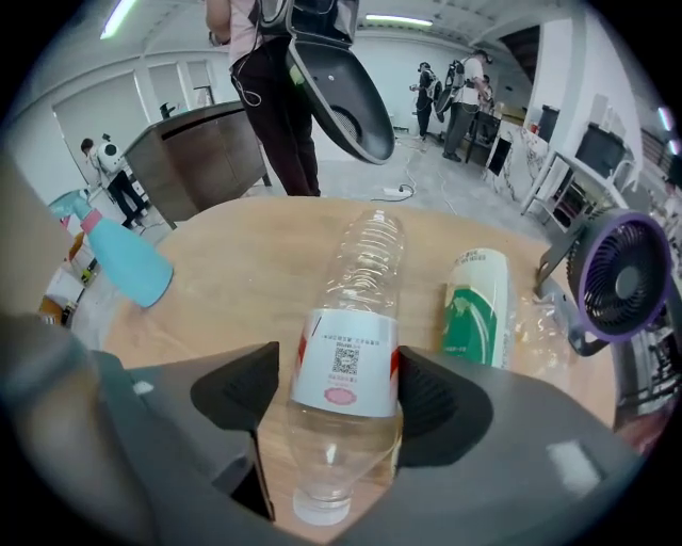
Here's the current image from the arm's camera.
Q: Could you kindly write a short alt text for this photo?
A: A gripper reaches toward a clear plastic bottle lying on a wooden tabletop, with people working in the room behind.
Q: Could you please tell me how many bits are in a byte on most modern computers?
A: Eight bits
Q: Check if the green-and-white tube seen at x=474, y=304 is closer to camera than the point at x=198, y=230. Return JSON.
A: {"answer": true}
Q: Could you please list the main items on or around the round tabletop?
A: Clear bottle, green-and-white cylinder, blue spray bottle, small fan
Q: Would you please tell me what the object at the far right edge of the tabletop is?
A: A small black fan with a purple rim
